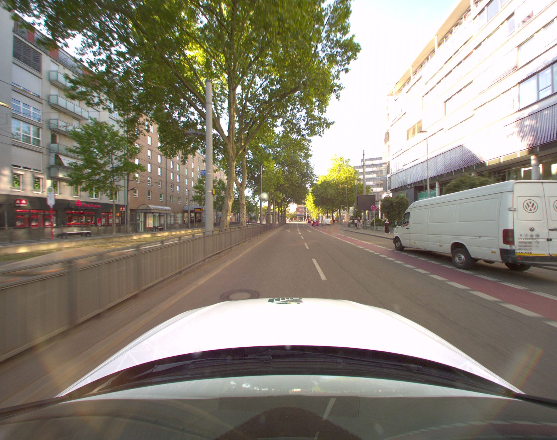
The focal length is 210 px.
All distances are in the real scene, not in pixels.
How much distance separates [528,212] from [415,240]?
4472mm

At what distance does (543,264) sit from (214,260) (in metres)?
8.74

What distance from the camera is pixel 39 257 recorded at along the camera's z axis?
10.1m

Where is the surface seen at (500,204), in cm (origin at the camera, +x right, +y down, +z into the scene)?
(580, -38, 554)

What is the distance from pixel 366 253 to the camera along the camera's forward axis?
1007 centimetres

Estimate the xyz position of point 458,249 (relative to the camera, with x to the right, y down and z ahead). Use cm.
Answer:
(582, 99, 687)

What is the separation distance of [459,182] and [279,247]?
1335 cm

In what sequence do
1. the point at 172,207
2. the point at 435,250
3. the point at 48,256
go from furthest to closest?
the point at 172,207, the point at 48,256, the point at 435,250

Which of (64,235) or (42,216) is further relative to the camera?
(42,216)

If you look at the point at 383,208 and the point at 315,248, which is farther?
the point at 383,208

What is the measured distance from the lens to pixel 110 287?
10.4 feet

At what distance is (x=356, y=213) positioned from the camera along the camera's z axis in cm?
3900

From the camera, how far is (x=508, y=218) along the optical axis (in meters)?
5.30

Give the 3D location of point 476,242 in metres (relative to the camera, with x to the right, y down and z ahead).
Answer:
(5.76, 0.68, 6.17)

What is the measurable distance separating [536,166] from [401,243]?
16.7 m

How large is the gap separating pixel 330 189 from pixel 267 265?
5586cm

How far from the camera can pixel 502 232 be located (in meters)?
5.43

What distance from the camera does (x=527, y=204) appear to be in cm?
500

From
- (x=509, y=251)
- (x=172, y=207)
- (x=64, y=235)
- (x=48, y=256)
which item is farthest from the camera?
(x=172, y=207)

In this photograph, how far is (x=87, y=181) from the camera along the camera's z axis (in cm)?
1804

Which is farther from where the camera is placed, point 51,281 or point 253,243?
point 253,243

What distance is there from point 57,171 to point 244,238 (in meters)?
28.4

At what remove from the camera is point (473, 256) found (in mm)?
6315
